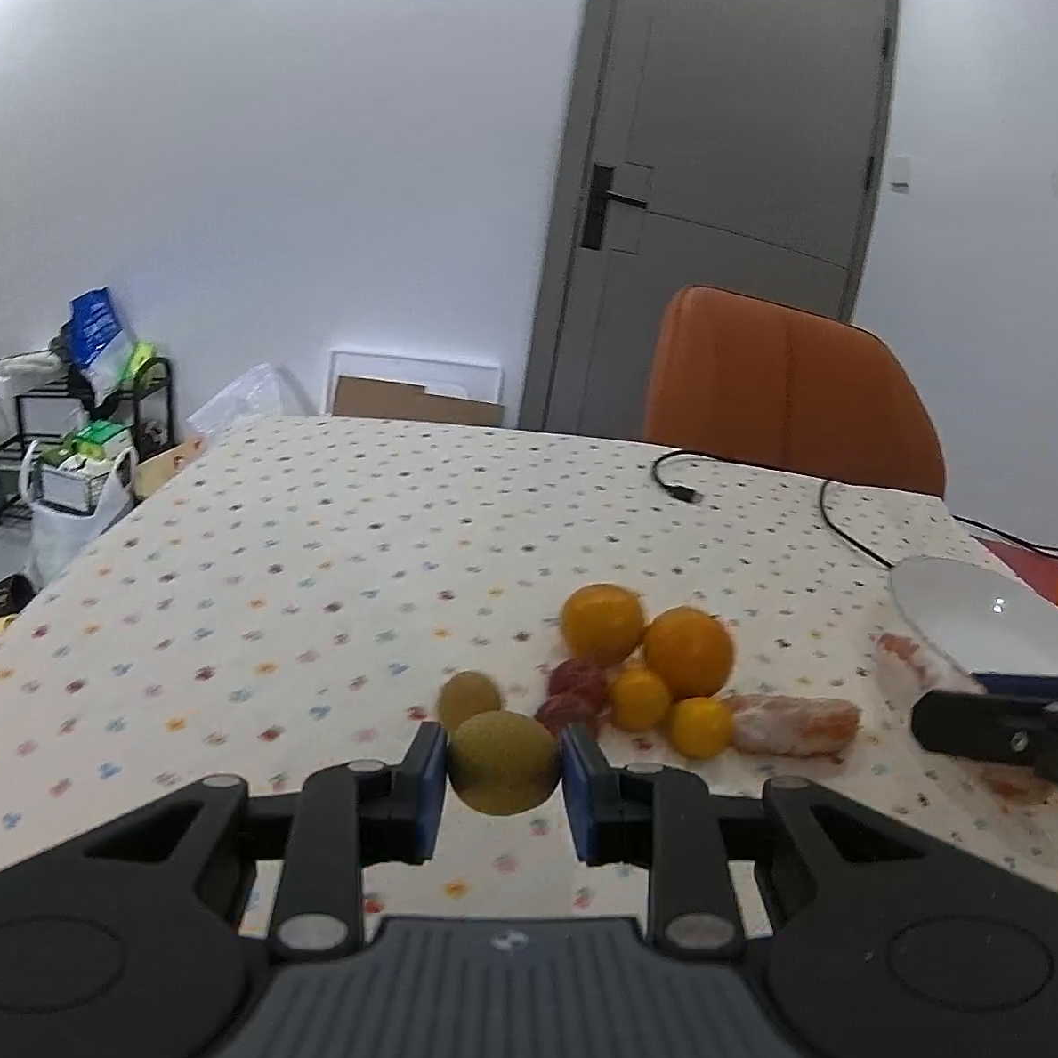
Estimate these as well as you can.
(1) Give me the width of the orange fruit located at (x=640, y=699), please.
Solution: 2.4 cm
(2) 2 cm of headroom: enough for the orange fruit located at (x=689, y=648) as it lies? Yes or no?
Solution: no
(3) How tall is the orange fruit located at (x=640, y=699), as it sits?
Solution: 2.0 cm
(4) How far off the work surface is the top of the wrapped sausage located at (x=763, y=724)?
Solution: 1.9 cm
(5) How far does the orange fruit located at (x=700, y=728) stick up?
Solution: 1.9 cm
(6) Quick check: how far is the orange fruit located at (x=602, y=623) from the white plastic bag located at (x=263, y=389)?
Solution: 150.1 cm
